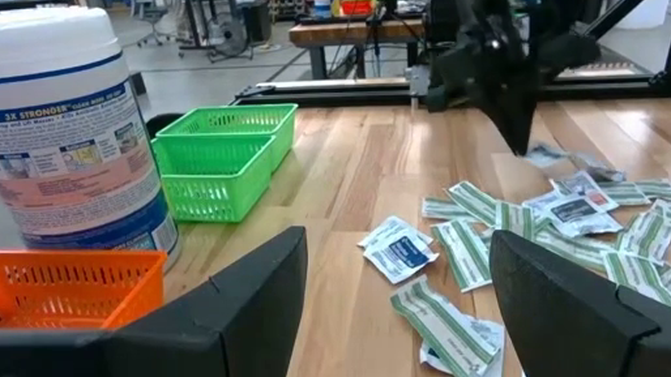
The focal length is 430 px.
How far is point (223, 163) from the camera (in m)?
0.524
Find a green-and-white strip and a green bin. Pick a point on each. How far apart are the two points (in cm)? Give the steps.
Green-and-white strip: at (427, 311), depth ≈ 30.6 cm
Green bin: at (192, 158), depth ≈ 52.5 cm
Offset across the image ≈ 28.8 cm
Depth offset = 52.5 − 30.6 = 21.9 cm
Straight-line distance = √(offset across the image² + depth offset²) = √(28.8² + 21.9²) = 36.2 cm
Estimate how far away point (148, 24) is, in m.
4.761
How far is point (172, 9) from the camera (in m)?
4.630
